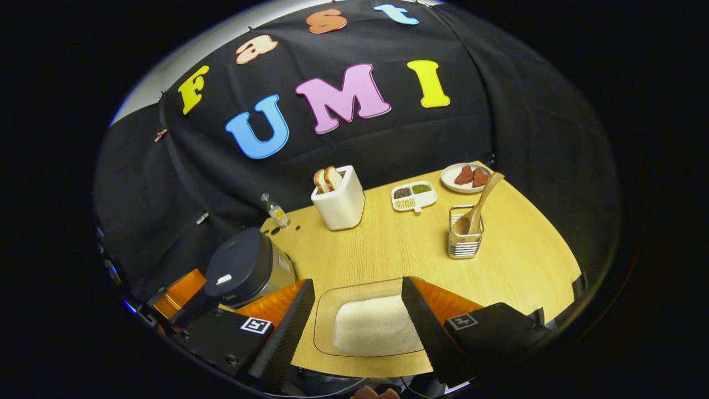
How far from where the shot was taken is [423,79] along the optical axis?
1.940 ft

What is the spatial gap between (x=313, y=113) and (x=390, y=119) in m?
0.354

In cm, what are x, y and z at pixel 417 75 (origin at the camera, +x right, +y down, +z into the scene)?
(28.9, -67.9, 58.0)

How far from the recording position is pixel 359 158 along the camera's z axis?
826mm

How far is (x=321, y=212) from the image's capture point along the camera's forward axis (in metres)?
0.587

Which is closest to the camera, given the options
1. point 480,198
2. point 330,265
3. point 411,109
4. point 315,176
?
point 480,198

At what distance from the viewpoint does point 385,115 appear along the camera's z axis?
2.324ft

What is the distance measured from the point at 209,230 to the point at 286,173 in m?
0.675

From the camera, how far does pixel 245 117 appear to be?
2.153ft

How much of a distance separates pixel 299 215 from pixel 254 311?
77.2 cm

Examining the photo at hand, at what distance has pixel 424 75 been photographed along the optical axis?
1.889 ft

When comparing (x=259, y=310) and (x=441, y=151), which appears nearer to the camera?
(x=259, y=310)

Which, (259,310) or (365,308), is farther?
(365,308)

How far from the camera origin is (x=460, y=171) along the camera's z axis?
645 mm

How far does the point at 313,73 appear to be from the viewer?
1.886 feet

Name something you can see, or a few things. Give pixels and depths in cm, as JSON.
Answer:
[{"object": "rice", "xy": [376, 330], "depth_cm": 26.0}]

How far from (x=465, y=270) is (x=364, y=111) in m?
0.771

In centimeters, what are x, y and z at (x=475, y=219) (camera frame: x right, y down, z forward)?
(24.8, 3.8, 30.7)
